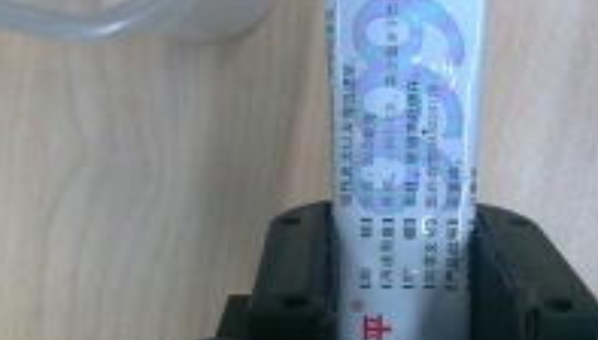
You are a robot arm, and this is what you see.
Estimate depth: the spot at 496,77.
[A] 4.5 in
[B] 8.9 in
B
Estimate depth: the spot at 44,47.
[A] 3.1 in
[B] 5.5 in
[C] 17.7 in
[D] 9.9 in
D
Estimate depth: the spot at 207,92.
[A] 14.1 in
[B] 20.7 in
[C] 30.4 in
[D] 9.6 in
D
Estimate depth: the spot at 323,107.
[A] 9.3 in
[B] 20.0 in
A
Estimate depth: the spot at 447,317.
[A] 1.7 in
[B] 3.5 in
B
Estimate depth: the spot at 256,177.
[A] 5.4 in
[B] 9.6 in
B
